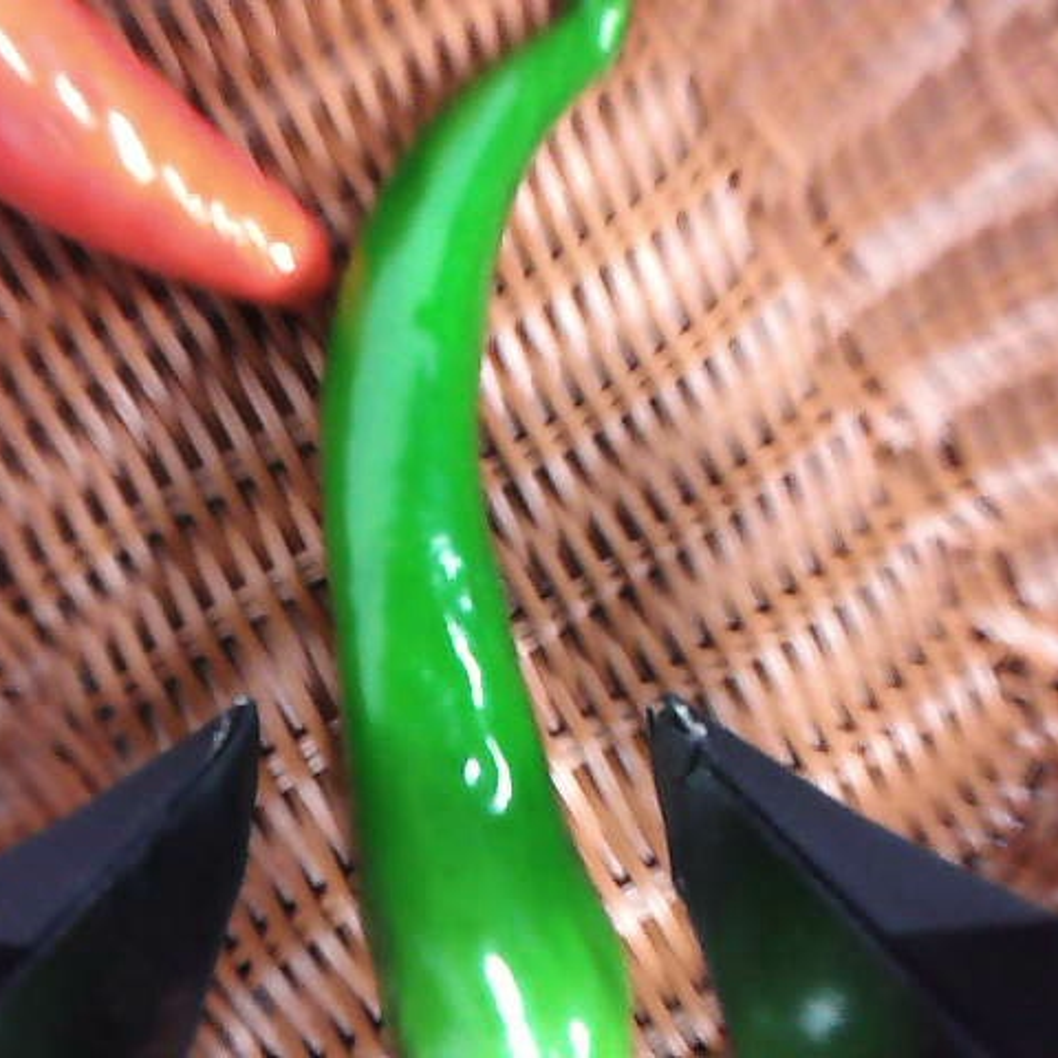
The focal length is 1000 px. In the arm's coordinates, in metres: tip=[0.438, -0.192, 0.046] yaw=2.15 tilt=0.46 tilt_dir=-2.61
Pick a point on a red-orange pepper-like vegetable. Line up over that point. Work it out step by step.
Red-orange pepper-like vegetable: at (49, 124)
Going straight down, the gripper lands at: (459, 732)
Offset right in the picture ≈ -0.051 m
Offset up in the picture ≈ 0.077 m
Picture right, in the arm's axes = (cos(yaw), sin(yaw)) = (cos(2.15), sin(2.15)) = (-0.547, 0.837)
Picture up, in the arm's axes = (-sin(yaw), cos(yaw)) = (-0.837, -0.547)
Move = offset right × picture right + offset up × picture up = -0.051 × (-0.547, 0.837) + 0.077 × (-0.837, -0.547) = (-0.037, -0.085) m
Target = tip + move = (0.438, -0.192) + (-0.037, -0.085) = (0.401, -0.277) m
Length of the move = √((-0.037)² + (-0.085)²) = 0.093 m
Lined up before the move (within 0.02 m)? 0.093 ≥ 0.02, so no
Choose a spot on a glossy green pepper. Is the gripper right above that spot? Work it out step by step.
Glossy green pepper: at (433, 640)
Going straight down, the gripper lands at: (459, 732)
Offset right in the picture ≈ -0.003 m
Offset up in the picture ≈ 0.013 m
Picture right, in the arm's axes = (cos(yaw), sin(yaw)) = (cos(2.15), sin(2.15)) = (-0.547, 0.837)
Picture up, in the arm's axes = (-sin(yaw), cos(yaw)) = (-0.837, -0.547)
Move = offset right × picture right + offset up × picture up = -0.003 × (-0.547, 0.837) + 0.013 × (-0.837, -0.547) = (-0.009, -0.010) m
Target = tip + move = (0.438, -0.192) + (-0.009, -0.010) = (0.429, -0.202) m
Length of the move = √((-0.009)² + (-0.010)²) = 0.013 m
Lined up (within 0.02 m)? 0.013 < 0.02, so yes
